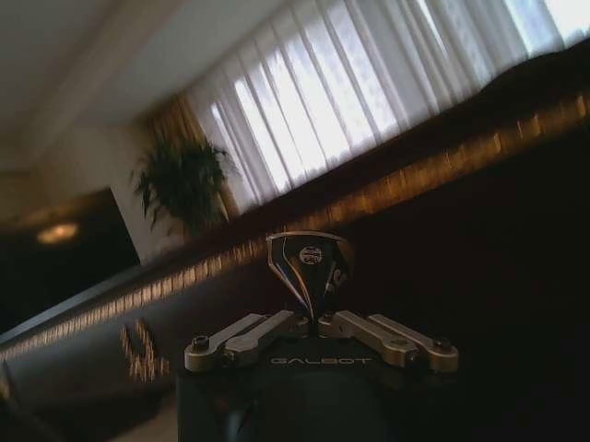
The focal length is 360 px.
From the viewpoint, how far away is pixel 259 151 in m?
3.026

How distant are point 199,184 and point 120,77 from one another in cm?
95.0

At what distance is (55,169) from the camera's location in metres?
3.045

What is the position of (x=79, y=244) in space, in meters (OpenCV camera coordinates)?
(-1.509, 0.144, 2.558)

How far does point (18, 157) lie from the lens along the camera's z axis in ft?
10.346

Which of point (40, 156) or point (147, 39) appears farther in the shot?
point (40, 156)

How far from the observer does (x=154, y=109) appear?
3.206 metres

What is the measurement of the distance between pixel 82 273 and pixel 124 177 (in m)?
0.929

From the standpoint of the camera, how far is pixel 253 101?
9.717ft

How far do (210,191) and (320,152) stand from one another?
87.4 cm

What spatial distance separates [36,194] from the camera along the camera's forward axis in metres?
3.254

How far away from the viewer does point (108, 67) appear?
8.016ft

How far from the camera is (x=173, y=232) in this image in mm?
3292

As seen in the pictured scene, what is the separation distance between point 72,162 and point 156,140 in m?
0.745

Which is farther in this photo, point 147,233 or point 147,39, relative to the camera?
point 147,233

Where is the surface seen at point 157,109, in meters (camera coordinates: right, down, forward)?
(-1.207, -1.041, 3.236)
